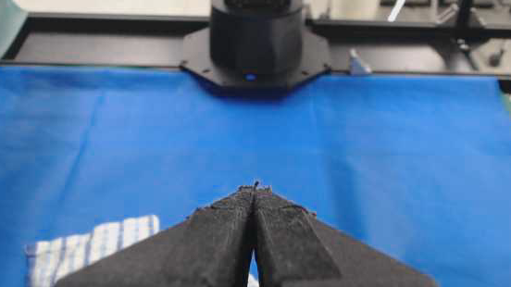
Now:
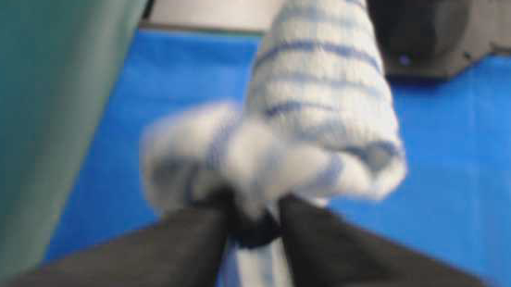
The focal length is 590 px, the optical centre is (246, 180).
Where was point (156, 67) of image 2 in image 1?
[19, 89]
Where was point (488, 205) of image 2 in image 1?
[331, 170]
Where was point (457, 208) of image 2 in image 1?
[304, 173]
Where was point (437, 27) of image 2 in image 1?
[275, 44]
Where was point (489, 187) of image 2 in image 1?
[331, 158]
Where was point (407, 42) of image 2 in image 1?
[252, 59]
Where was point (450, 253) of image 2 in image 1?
[299, 203]
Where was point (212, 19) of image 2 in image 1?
[76, 58]
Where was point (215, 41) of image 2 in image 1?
[78, 71]
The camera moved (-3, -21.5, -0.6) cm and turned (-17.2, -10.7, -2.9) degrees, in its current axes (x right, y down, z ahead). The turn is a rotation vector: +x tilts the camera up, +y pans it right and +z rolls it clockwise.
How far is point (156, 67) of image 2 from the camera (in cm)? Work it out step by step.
Match in image 1: (19, 89)
Lens distortion: small
Corrected for the turn = (19, 89) rotated by (17.2, 10.7, 2.9) degrees = (133, -107)
Disparity in y = -107 - 67 = -174 px
Pixels from centre = -107 - 180 = -287 px
Depth = (focal length · move down - pixels from centre · move ahead) / disparity = (590 · (-21.5) - (-287) · (-0.6)) / (-174) = (-12685 - 172.2) / (-174) = -12857.2 / (-174) = 73.9 cm
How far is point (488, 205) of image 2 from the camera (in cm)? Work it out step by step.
Match in image 1: (331, 170)
Lens distortion: small
Corrected for the turn = (331, 170) rotated by (17.2, 10.7, 2.9) degrees = (462, -11)
Disparity in y = -11 - 205 = -216 px
Pixels from centre = -11 - 180 = -191 px
Depth = (focal length · move down - pixels from centre · move ahead) / disparity = (590 · (-21.5) - (-191) · (-0.6)) / (-216) = (-12685 - 114.6) / (-216) = -12799.6 / (-216) = 59.3 cm
